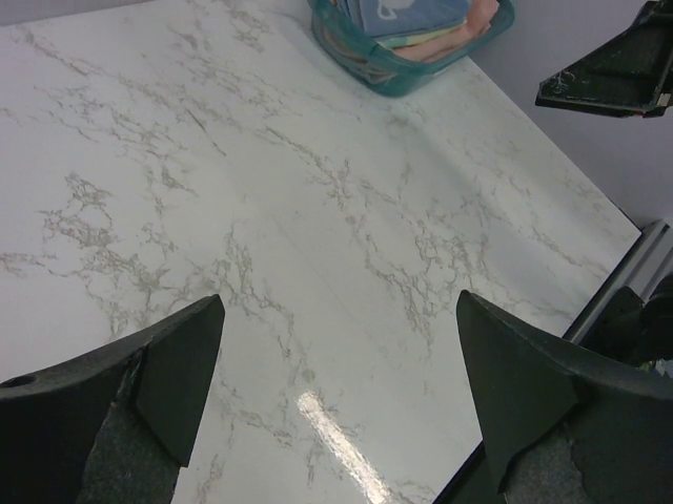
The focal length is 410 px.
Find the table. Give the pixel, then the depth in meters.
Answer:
[339, 305], 0.452 meters

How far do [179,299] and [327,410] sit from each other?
7.09 inches

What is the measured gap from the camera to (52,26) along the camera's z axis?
1.631 ft

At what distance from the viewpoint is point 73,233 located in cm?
39.8

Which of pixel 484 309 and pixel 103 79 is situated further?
pixel 103 79

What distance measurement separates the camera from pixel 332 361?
1.386 ft

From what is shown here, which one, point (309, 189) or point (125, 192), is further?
point (309, 189)

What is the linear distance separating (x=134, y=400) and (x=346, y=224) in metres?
0.424

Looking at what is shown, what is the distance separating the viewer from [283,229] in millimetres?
472

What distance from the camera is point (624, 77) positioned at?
30.8 centimetres

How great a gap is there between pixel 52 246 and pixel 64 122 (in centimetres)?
15.2

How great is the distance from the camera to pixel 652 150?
0.671m

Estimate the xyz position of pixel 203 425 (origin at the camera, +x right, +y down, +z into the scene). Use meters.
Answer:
(-0.123, 0.152, 0.361)

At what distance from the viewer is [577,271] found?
0.591m

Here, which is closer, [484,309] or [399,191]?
[484,309]

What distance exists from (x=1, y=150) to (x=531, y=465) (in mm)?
525

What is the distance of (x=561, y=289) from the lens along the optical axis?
565 millimetres

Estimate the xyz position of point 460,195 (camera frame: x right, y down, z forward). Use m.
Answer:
(0.166, -0.082, 0.584)
